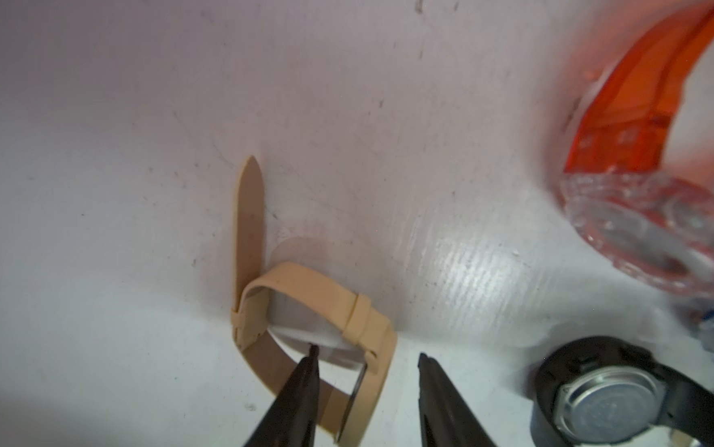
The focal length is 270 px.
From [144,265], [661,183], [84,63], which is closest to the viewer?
[661,183]

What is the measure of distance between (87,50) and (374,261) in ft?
0.354

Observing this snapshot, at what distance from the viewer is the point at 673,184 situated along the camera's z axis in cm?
5.8

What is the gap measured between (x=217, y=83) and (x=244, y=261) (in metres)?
0.054

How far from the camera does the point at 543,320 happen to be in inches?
4.11

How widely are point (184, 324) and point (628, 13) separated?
177 mm

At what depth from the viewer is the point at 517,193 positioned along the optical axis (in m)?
0.088

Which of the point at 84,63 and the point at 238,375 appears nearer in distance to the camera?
the point at 84,63

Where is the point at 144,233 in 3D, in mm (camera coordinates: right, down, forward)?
(-78, 3, 102)

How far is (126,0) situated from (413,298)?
0.410ft

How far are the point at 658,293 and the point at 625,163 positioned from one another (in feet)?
0.238

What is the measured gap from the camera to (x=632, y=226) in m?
0.065

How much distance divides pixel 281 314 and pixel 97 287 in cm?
7.3

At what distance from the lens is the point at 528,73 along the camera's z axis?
76mm

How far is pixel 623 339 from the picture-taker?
10.5cm

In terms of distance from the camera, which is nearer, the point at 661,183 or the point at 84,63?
the point at 661,183

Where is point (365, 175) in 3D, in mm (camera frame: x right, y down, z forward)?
(3, -15, 89)

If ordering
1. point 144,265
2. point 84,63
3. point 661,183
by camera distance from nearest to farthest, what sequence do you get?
1. point 661,183
2. point 84,63
3. point 144,265

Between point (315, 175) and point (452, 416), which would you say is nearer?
point (452, 416)

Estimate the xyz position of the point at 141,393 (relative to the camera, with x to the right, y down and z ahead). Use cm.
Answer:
(-10.0, 7.4, 13.0)

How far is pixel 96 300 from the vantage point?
0.114m

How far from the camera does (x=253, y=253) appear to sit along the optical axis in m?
0.097

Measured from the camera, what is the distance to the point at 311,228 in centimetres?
9.7
